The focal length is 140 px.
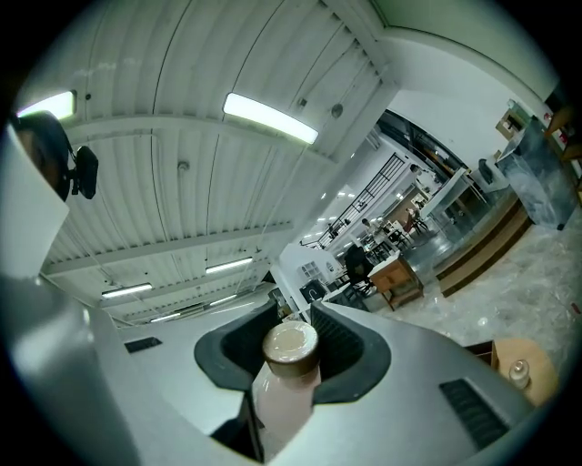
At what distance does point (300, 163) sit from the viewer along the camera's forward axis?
2169 mm

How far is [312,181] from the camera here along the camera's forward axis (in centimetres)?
272.8

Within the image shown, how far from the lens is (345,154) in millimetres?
2267

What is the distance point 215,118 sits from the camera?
1.025 m

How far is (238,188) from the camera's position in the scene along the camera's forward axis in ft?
6.295

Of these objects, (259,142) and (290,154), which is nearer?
(259,142)

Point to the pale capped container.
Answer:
(283, 396)

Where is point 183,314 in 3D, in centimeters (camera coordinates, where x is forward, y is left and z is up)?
(359.5, 391.9, -287.8)

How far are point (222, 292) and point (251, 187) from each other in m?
4.175

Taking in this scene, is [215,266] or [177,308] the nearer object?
[215,266]

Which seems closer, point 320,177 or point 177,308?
point 320,177

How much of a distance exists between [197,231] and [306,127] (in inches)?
89.78

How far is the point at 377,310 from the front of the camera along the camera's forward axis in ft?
7.088

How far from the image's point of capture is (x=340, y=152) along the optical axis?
228.7 centimetres

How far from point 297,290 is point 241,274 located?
188.3 cm

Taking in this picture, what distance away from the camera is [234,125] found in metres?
1.128

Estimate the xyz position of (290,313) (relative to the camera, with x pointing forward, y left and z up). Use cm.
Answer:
(434.7, 11.5, -280.6)

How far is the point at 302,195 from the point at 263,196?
96.4cm
